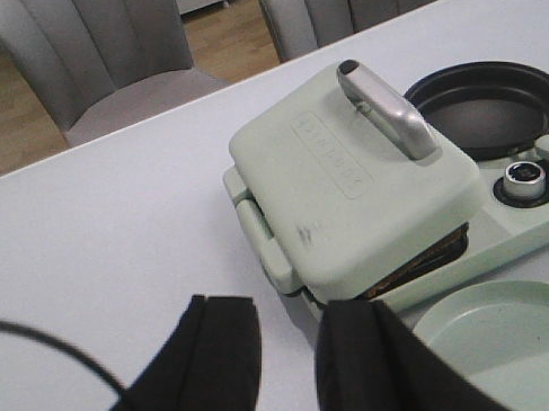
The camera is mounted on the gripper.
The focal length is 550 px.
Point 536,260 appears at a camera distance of 50 cm.
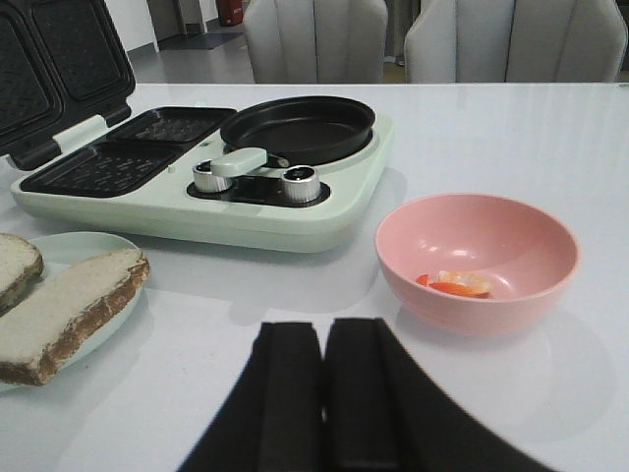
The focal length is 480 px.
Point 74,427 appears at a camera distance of 30 cm.
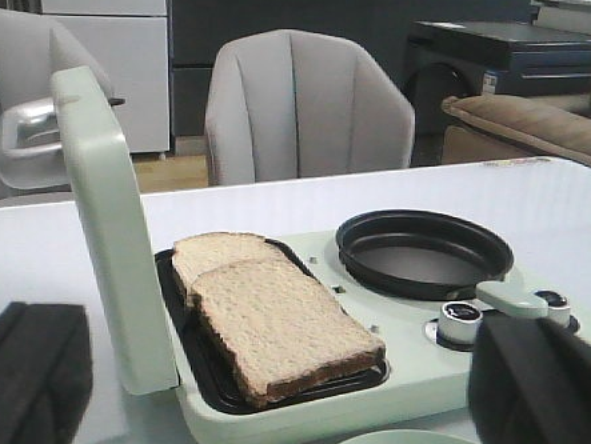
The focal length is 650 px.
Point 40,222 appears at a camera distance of 82 cm.
